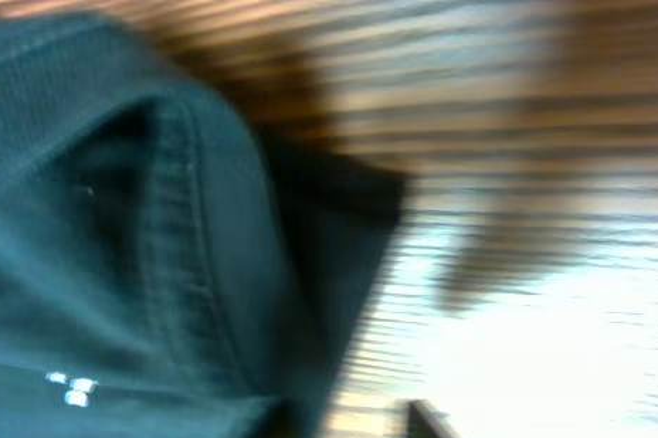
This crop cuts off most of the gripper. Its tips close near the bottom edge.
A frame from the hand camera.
Operator: Determine whether the dark cloth seen at 104,167 is within 150 mm of the end-effector fingertips.
Robot: yep
